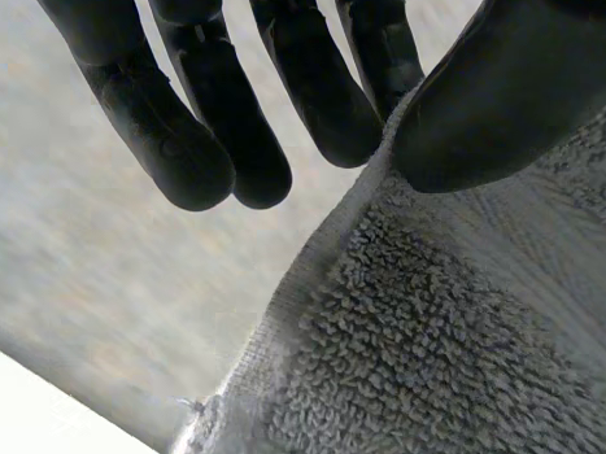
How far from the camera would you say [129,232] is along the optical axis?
0.641 metres

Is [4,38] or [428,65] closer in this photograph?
[4,38]

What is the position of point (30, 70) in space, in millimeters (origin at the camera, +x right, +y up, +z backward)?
(-302, 175, -583)

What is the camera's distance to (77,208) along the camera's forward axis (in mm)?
622

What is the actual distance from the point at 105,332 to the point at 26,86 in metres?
0.306

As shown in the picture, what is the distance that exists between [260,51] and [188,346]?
0.392 m

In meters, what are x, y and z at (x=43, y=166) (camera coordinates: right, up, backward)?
(-0.297, 0.070, -0.605)

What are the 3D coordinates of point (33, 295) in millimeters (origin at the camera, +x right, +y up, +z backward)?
(-320, -81, -632)

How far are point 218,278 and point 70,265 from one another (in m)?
0.176

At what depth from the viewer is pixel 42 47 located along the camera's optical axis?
0.581 m

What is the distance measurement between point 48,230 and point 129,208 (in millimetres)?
93

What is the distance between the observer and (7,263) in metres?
0.619

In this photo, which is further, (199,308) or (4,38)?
(199,308)

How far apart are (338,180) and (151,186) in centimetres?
23.7

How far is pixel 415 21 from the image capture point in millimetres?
665

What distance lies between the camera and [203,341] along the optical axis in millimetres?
689

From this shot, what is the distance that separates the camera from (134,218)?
638mm

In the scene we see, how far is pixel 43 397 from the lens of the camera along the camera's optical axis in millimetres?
630

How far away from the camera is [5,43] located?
57.3 cm

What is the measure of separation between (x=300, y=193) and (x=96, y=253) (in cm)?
26.1
